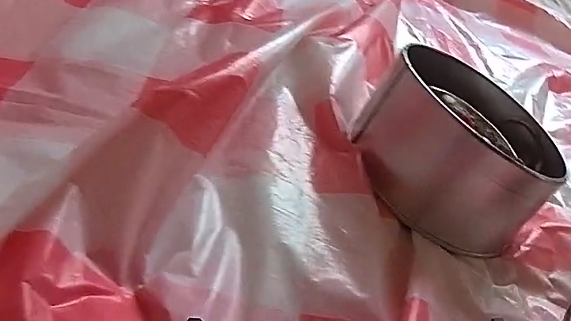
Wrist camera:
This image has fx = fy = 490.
The width of the round steel tin located at x=461, y=155 is 3.4 inches.
The segment joining the red-and-white checked plastic sheet located at x=29, y=84 and the round steel tin located at x=461, y=155 has a length of 7.1 inches.
From where the picture was taken, the red-and-white checked plastic sheet located at x=29, y=84 is about 6.7 inches away.
